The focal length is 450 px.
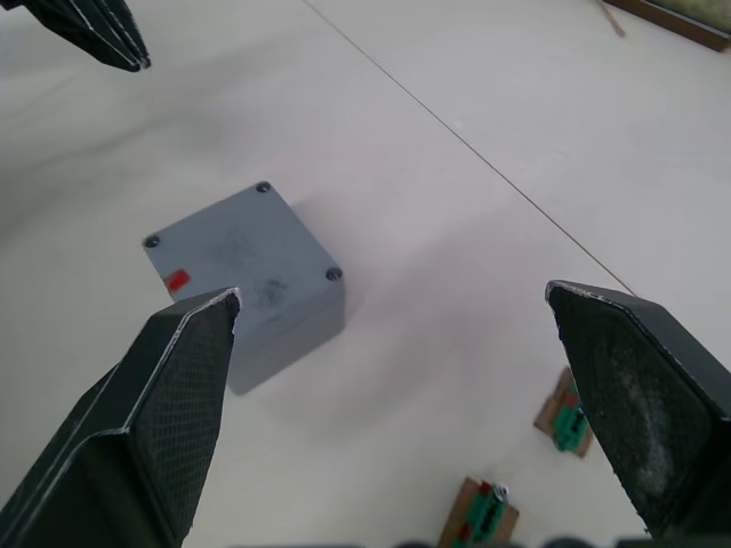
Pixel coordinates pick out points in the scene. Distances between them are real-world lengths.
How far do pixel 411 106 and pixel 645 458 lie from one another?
13.22 inches

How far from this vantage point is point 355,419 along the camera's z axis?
22.2 centimetres

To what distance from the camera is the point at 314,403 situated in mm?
227

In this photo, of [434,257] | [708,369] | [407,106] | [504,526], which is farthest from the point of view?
[407,106]

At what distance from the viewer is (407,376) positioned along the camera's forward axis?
234mm

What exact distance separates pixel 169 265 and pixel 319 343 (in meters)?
0.085

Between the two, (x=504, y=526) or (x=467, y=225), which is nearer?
(x=504, y=526)

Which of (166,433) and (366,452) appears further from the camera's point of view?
(366,452)

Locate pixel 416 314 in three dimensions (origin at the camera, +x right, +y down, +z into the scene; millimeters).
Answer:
(29, 25, 253)

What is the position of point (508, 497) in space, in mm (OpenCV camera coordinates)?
(67, 105, 204)

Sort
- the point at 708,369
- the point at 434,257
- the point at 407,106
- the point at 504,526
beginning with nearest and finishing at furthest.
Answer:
the point at 708,369
the point at 504,526
the point at 434,257
the point at 407,106

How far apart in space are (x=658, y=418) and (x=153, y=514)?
2.99 inches

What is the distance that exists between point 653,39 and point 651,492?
20.23 inches

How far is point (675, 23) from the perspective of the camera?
0.446 m

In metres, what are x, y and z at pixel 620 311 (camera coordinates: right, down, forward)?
(0.044, 0.007, 0.076)

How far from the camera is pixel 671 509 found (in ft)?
0.210

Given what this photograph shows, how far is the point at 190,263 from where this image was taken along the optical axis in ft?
0.665

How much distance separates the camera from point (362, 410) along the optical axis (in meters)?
0.225

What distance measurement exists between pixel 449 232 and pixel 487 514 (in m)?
0.163

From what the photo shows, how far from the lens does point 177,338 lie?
0.233 feet

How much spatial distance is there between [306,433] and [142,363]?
167 mm

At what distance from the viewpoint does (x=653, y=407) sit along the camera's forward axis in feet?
0.221
